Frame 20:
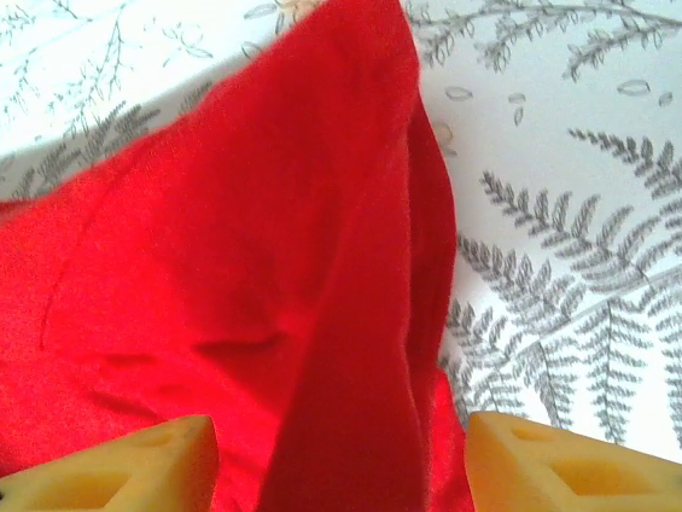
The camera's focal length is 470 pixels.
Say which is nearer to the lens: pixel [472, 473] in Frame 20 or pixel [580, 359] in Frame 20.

Pixel [472, 473] in Frame 20.

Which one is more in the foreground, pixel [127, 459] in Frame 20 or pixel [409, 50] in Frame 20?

Pixel [127, 459] in Frame 20.

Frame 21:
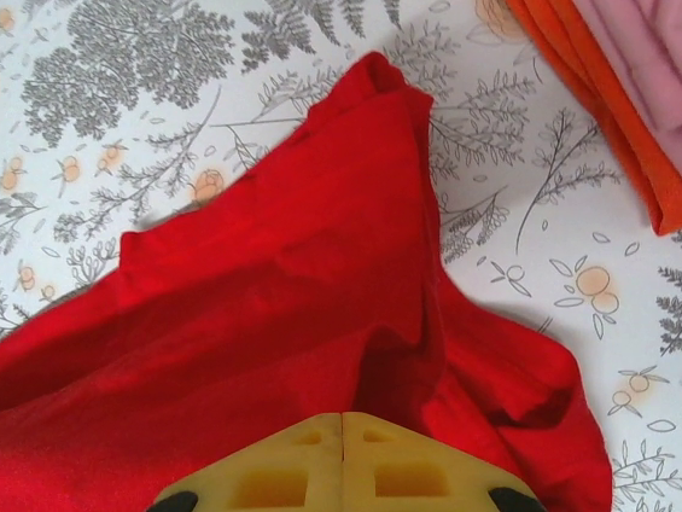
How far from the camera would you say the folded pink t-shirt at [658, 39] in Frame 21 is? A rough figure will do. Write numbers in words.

Fifteen centimetres.

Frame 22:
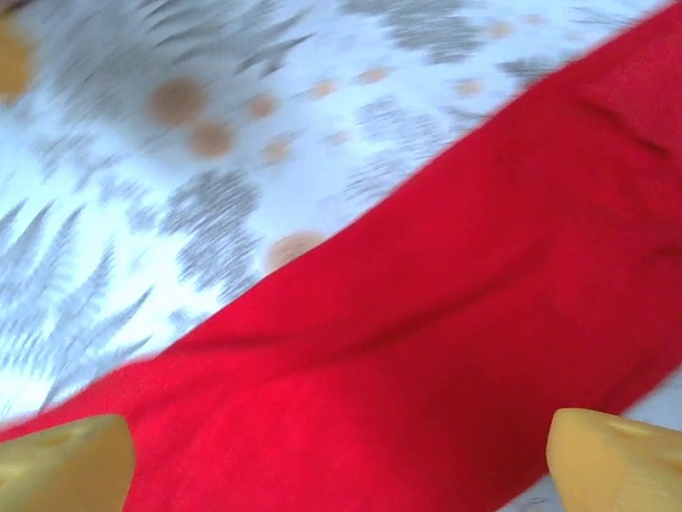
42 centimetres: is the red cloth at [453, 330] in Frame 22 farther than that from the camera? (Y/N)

N.

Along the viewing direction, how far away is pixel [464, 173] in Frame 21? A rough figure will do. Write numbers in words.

Twenty-one centimetres.

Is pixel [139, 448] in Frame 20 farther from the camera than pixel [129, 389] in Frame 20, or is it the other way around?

Pixel [129, 389] in Frame 20.

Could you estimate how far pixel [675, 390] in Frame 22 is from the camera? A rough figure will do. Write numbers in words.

Twenty-three centimetres.

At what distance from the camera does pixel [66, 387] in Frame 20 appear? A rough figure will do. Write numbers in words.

Sixteen centimetres.

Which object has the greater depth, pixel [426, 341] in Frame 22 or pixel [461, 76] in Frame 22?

Pixel [461, 76] in Frame 22.

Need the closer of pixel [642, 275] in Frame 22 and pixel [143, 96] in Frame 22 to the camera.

Pixel [642, 275] in Frame 22.

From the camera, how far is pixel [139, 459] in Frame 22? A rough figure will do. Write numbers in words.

Twenty-two centimetres.

